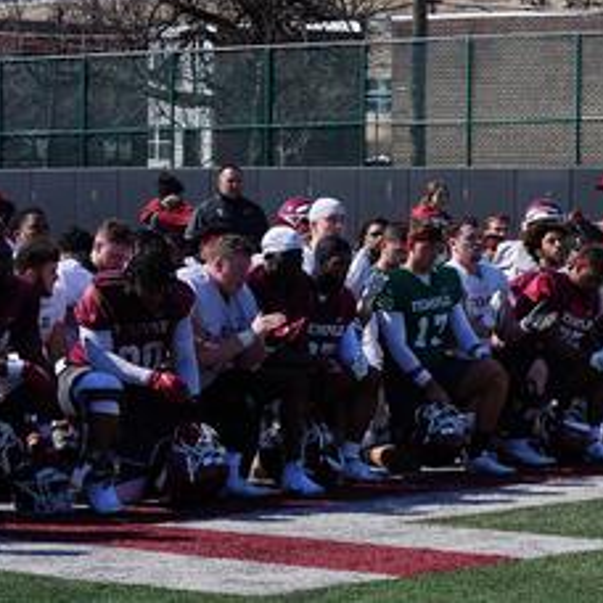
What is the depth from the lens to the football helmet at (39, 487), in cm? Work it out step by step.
Edge pixels: (13, 492), (74, 492)
Physical size across the line of sight ≈ 28.4 cm
Apparent size = 74 − 13 = 61 px
Focal length ≈ 2540 px
Distance from the camera = focal length × physical size / apparent size = 2540 × 28.4 / 61 = 1182.6 cm
